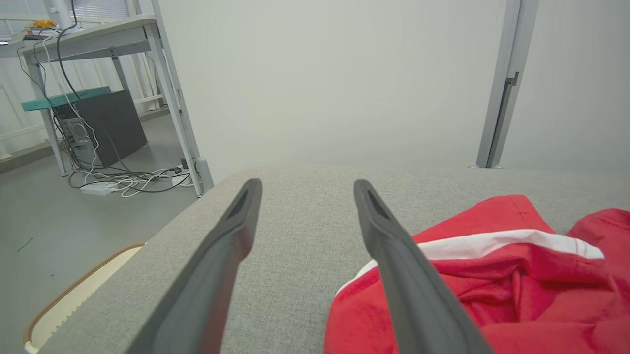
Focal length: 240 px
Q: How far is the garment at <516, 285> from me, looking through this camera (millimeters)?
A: Roughly 192 millimetres.
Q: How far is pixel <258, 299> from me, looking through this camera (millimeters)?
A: Roughly 233 millimetres.
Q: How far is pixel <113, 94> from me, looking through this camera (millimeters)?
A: Roughly 1669 millimetres.
